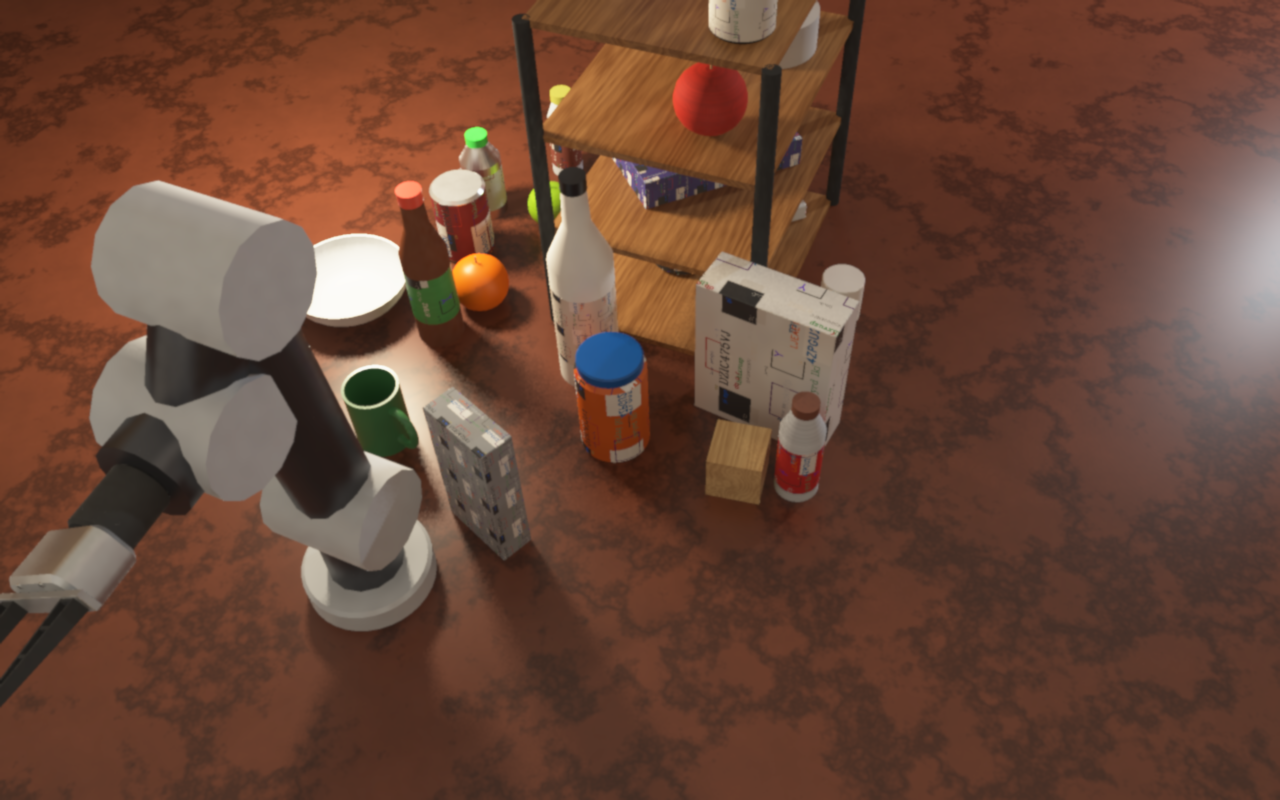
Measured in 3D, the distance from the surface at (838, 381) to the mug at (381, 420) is 1.7 feet.
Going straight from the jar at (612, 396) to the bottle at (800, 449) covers 0.7 feet.
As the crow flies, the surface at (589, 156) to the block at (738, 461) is 2.2 feet.
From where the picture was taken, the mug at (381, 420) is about 4.2 feet away.
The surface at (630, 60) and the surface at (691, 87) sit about 0.6 feet from each other.
